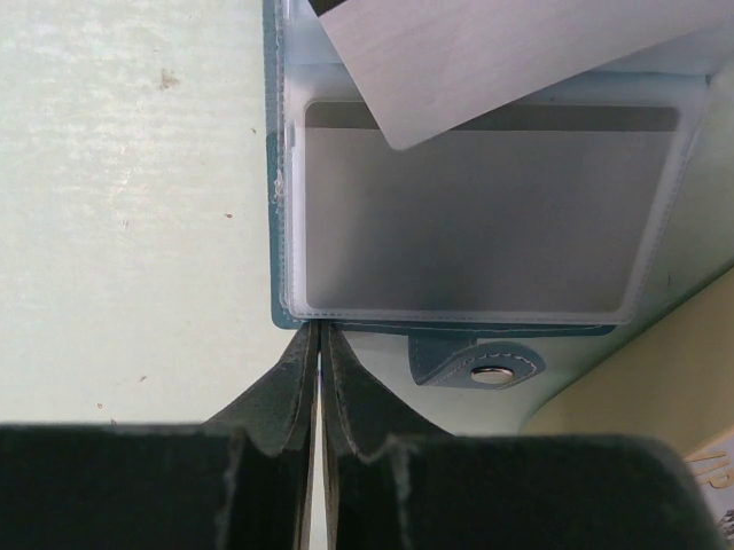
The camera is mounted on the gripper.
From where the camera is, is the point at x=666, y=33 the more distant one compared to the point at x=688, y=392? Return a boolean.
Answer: false
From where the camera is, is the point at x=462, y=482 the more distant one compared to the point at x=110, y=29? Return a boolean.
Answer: false
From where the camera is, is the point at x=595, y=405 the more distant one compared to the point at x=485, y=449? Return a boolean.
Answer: true
